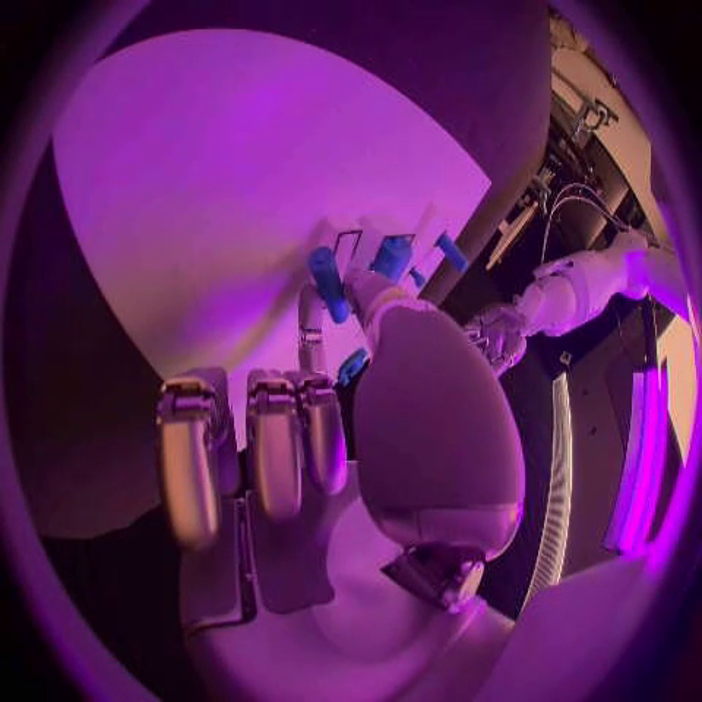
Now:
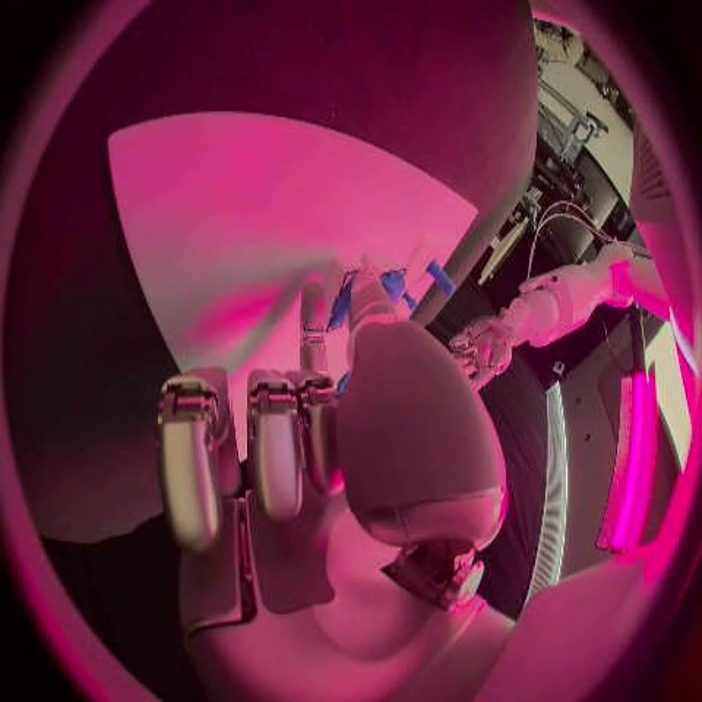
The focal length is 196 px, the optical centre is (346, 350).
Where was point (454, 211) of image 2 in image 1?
[466, 178]
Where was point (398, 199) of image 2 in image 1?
[404, 148]
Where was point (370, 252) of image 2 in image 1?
[373, 211]
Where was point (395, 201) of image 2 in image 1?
[401, 150]
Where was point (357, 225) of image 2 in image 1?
[355, 174]
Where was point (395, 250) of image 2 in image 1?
[402, 213]
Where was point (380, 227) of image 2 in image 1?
[384, 180]
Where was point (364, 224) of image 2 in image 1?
[364, 174]
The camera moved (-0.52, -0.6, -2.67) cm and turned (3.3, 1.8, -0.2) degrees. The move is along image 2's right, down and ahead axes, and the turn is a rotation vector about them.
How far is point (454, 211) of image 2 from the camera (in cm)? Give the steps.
Match in image 1: (466, 178)
Lens distortion: too large to triangulate
Estimated depth ≈ 20.8 cm
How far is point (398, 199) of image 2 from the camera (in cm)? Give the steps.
Match in image 1: (404, 148)
Lens distortion: too large to triangulate
Estimated depth ≈ 13.5 cm
